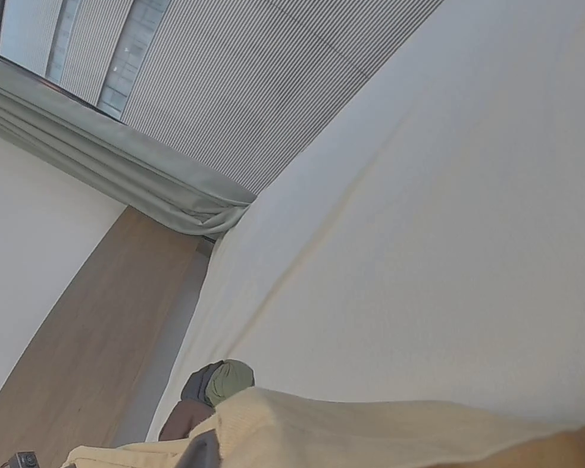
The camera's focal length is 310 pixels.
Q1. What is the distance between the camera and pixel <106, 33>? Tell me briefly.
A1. 1.015 metres from the camera.

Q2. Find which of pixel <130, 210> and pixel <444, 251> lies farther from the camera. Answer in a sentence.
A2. The farther one is pixel <130, 210>.

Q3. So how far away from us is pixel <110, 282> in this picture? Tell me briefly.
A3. Roughly 1.044 metres from the viewpoint.

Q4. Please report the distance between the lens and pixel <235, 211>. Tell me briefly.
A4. Looks like 1.371 metres.

